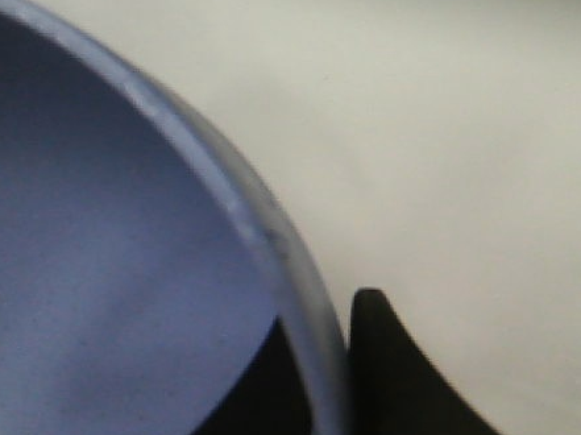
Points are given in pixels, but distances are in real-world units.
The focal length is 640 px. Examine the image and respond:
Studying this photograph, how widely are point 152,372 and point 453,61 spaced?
0.213 meters

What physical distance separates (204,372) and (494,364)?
0.869ft

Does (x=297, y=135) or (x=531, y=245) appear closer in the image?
(x=531, y=245)

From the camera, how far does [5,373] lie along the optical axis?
158mm

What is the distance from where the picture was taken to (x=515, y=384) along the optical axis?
1.221ft

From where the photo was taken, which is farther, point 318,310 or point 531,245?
point 531,245

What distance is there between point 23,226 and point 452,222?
23.8 centimetres

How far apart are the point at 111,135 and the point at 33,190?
0.024 meters

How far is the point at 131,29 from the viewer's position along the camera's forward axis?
371mm

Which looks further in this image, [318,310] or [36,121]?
[36,121]

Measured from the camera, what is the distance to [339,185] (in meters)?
0.360

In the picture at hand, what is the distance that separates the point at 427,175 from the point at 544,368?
12.8cm

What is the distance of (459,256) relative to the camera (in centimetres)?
34.9

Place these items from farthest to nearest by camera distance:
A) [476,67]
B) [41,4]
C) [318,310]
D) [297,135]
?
[41,4] > [297,135] > [476,67] > [318,310]

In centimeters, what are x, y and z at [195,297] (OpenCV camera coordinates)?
(-2.1, 1.8, 14.9)

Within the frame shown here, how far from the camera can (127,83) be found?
136 mm

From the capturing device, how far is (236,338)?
5.88 inches

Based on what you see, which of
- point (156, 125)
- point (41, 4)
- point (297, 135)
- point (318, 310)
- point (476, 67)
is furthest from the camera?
point (41, 4)

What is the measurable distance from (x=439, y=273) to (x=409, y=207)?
0.043 m

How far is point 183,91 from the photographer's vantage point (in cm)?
37.6

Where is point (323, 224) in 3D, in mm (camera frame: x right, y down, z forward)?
(19, 4, 379)

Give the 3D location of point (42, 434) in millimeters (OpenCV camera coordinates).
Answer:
(-56, 49, 157)

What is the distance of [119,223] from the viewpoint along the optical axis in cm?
15.0
